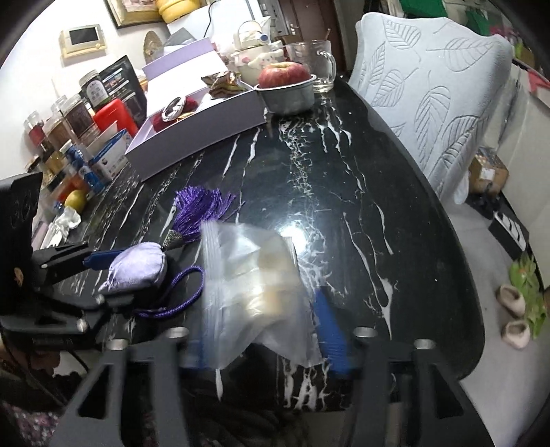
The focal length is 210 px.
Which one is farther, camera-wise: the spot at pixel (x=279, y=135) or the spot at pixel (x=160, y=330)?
spot at pixel (x=279, y=135)
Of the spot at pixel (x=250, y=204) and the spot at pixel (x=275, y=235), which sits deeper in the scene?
spot at pixel (x=250, y=204)
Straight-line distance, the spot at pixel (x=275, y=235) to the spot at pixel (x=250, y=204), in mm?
76
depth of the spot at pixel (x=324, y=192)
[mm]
179
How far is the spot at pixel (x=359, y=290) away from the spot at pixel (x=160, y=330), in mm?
150
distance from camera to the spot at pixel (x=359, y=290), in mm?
123
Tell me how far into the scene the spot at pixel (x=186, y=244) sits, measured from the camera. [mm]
184
